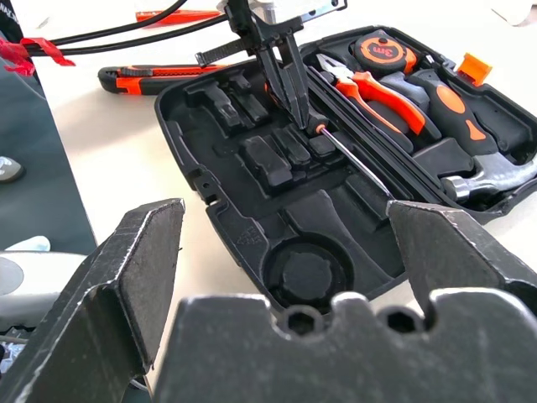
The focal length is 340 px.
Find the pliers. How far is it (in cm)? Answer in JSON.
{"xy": [358, 86], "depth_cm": 31.2}
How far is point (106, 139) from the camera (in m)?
0.289
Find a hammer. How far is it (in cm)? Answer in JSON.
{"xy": [498, 175], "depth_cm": 25.4}
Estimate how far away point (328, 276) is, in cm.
20.8
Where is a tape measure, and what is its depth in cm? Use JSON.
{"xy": [379, 54], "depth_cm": 33.3}
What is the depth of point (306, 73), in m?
0.308
